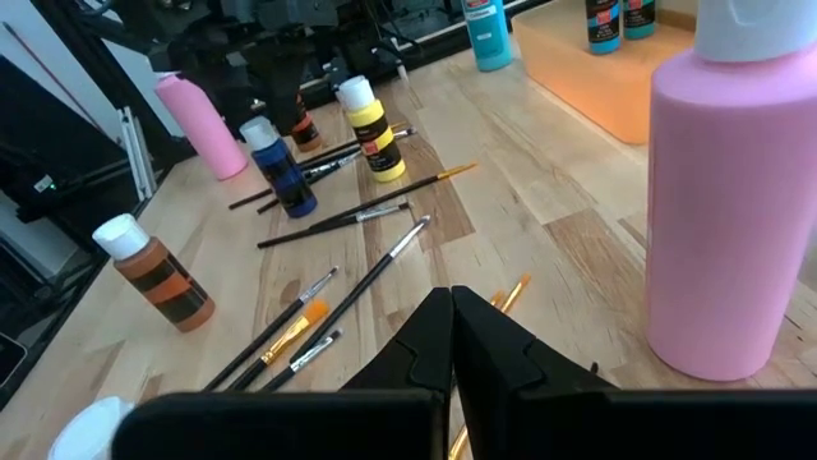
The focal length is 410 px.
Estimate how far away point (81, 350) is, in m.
0.360
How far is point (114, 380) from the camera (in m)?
0.316
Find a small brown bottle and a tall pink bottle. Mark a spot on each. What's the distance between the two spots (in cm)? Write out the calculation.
Small brown bottle: at (146, 262), depth ≈ 29.4 cm
Tall pink bottle: at (733, 138), depth ≈ 11.8 cm
Offset across the image ≈ 29.0 cm
Depth offset = 29.4 - 11.8 = 17.6 cm
Straight-line distance = sqrt(offset across the image^2 + depth offset^2) = sqrt(29.0^2 + 17.6^2) = 33.9 cm
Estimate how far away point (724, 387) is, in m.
0.183
